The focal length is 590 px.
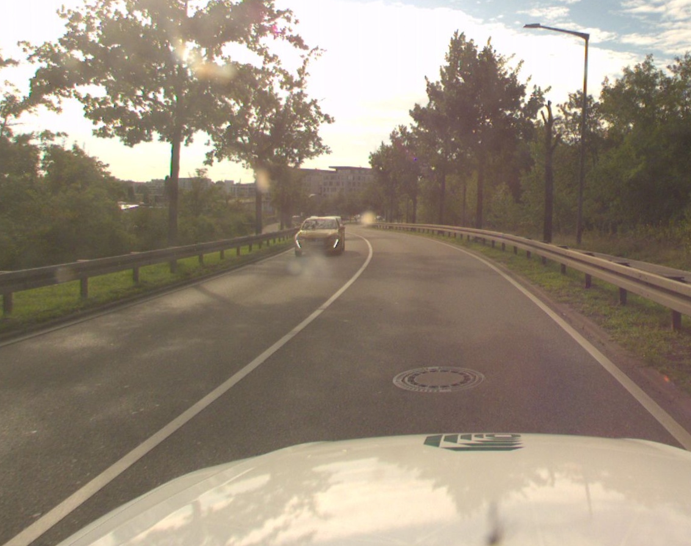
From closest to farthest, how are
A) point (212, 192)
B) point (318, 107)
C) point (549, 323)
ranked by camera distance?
1. point (549, 323)
2. point (318, 107)
3. point (212, 192)

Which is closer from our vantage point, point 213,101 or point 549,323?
point 549,323

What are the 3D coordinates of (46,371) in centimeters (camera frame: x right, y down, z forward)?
(-292, 94, 691)

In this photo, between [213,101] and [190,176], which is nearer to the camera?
[213,101]

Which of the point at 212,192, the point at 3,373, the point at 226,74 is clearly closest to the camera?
the point at 3,373

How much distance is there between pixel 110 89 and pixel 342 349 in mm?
11986

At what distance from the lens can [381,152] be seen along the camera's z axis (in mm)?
64174

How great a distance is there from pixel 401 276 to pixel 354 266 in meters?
3.77

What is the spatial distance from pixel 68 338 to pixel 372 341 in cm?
410

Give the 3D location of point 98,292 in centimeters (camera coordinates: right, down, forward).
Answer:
(-441, 29, 1229)

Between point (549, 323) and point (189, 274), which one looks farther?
point (189, 274)

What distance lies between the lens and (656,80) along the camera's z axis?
35.7m

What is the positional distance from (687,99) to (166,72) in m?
31.0

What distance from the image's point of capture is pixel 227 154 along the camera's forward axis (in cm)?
3126

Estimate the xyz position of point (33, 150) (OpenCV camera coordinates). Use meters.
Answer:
(-9.16, -3.79, 20.00)

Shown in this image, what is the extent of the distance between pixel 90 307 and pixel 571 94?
41.2 meters

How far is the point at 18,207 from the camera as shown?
824 inches

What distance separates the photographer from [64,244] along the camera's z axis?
1894 centimetres

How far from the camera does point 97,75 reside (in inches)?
615

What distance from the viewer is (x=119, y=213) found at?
1000 inches

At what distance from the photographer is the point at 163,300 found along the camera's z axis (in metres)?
12.1

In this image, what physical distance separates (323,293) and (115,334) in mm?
4164

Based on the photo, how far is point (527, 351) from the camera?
626 cm
